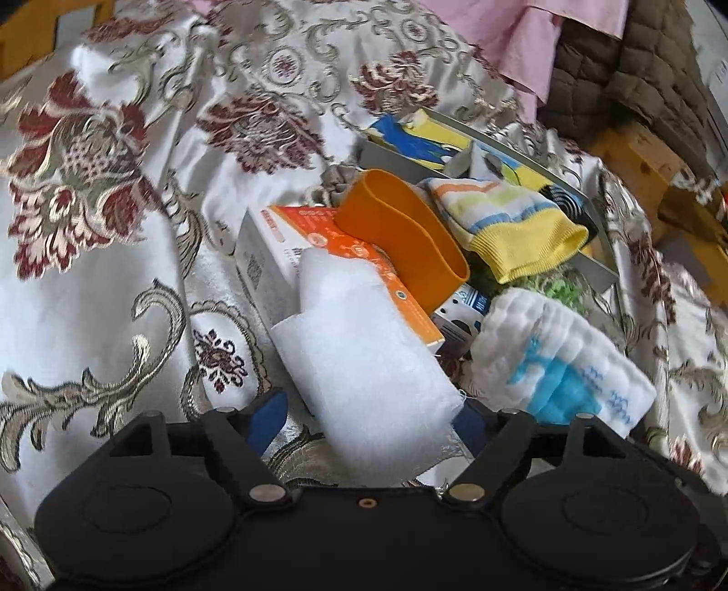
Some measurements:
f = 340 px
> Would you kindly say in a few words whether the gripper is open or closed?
The gripper is open.
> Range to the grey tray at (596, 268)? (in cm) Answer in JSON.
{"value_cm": 34}
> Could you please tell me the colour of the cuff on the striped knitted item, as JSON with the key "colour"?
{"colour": "yellow"}
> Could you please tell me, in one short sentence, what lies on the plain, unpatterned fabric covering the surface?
The fabric isn't plain but has a floral pattern, and boxes and cloth items lie on it.
